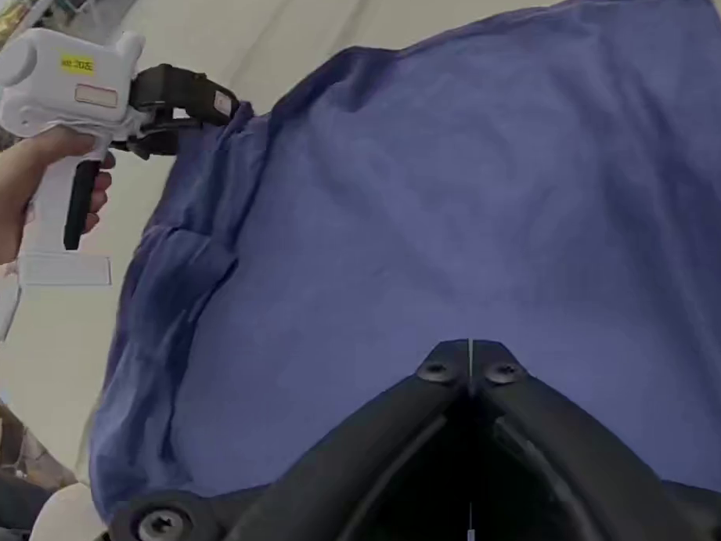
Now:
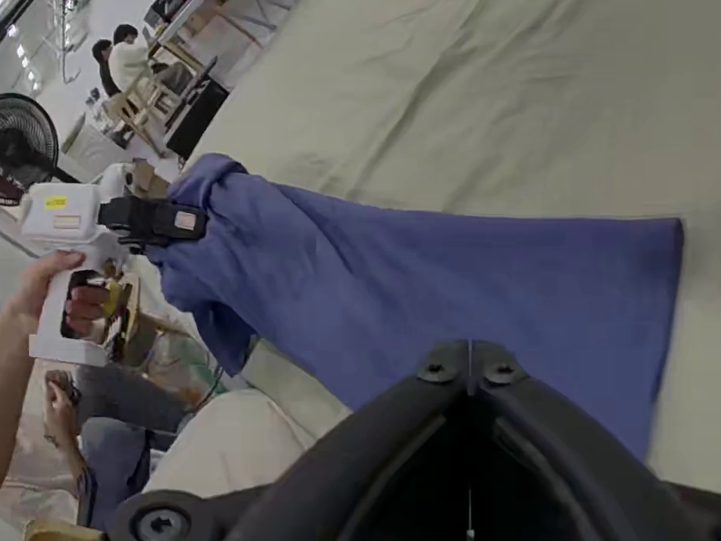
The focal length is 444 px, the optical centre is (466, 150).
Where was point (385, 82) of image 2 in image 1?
hidden
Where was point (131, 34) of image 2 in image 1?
out of view
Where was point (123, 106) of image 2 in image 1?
out of view
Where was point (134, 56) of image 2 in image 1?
out of view
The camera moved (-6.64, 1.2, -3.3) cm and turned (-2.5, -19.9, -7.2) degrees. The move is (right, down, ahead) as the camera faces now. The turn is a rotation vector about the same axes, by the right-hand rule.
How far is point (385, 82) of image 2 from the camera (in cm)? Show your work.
Same point in image 1: hidden, so can't triangulate
Depth: about 58.7 cm
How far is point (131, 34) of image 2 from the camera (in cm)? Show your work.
Same point in image 1: out of view, so can't triangulate
Depth: about 328.9 cm
